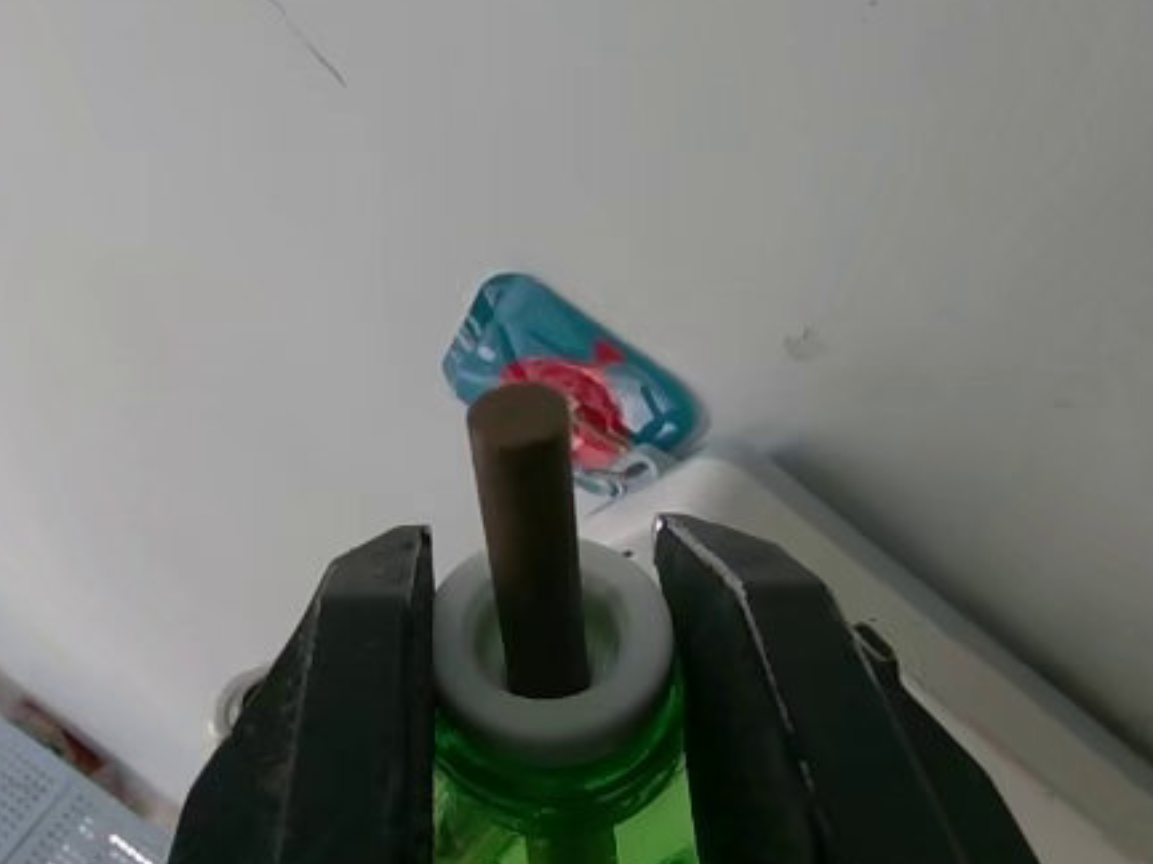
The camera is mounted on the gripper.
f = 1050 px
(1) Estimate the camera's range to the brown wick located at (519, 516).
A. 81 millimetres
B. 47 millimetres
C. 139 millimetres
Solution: A
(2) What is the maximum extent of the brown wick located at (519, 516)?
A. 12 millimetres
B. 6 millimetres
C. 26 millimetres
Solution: C
